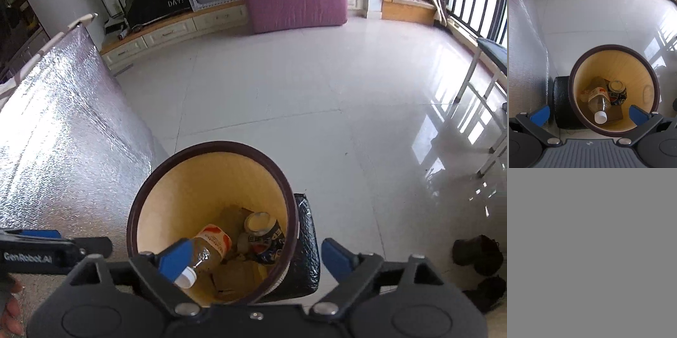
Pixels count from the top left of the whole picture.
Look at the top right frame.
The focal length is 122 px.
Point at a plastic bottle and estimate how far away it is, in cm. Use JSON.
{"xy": [600, 100], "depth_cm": 35.1}
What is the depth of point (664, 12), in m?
1.346
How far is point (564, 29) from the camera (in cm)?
96.8
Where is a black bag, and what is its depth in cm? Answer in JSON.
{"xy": [561, 102], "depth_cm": 53.5}
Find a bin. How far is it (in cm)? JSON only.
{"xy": [646, 64], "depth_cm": 32.9}
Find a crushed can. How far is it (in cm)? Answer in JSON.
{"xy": [618, 91], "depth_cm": 45.3}
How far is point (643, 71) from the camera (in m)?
0.348
